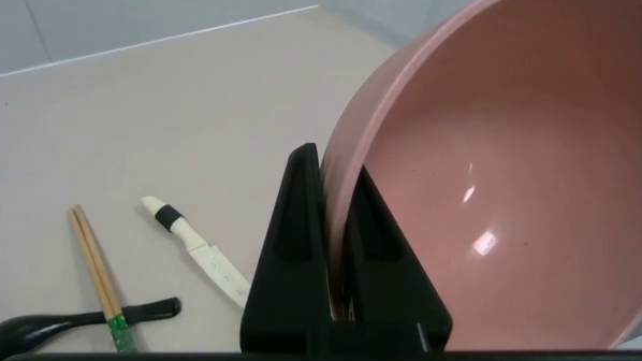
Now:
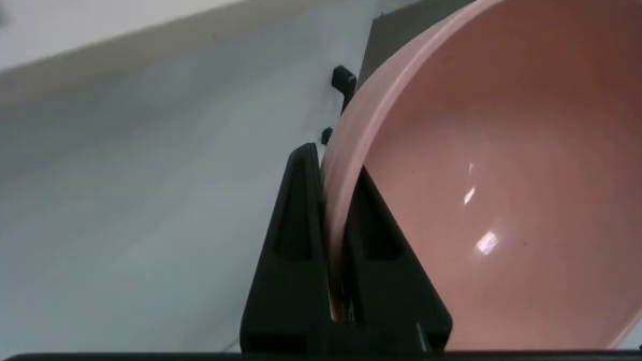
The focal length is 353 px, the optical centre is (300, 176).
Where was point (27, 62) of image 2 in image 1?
out of view
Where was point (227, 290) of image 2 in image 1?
out of view
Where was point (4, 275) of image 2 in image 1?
out of view
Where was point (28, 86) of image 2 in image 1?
out of view
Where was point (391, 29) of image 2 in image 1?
hidden
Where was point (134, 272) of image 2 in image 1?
out of view
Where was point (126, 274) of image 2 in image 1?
out of view
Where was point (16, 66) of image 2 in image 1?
out of view
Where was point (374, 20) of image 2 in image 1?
hidden
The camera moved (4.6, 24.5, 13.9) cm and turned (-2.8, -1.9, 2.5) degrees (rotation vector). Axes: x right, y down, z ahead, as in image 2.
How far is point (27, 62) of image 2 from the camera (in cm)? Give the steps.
Match in image 1: out of view, so can't triangulate
Estimated depth ≈ 15.9 cm
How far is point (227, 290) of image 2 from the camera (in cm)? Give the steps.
Match in image 1: out of view, so can't triangulate
Estimated depth ≈ 50.9 cm
